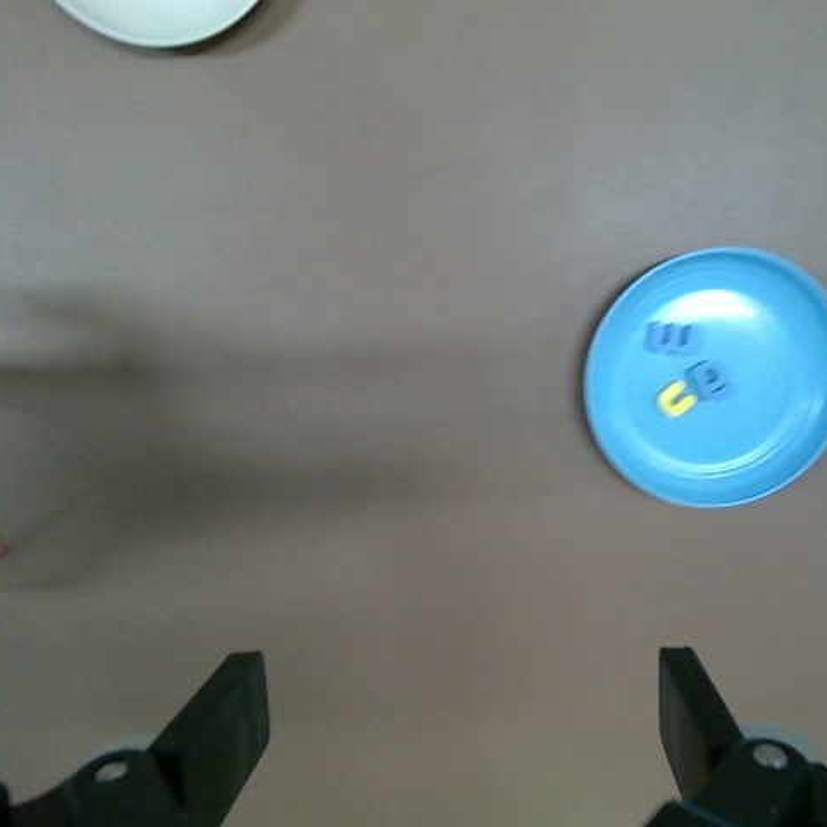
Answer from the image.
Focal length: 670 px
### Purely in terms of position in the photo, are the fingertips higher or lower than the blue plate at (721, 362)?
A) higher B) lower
B)

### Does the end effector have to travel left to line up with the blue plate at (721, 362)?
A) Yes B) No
B)

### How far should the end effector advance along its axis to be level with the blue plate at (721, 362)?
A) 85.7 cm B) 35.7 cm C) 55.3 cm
B)

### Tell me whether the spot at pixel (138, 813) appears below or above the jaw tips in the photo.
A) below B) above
A)

